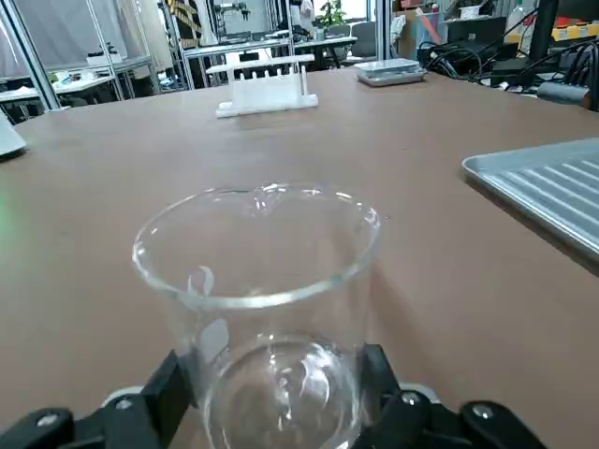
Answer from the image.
How far are the tips of the gripper jaws from the ribbed tray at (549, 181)? Roughly is fine.
=> about 0.31 m
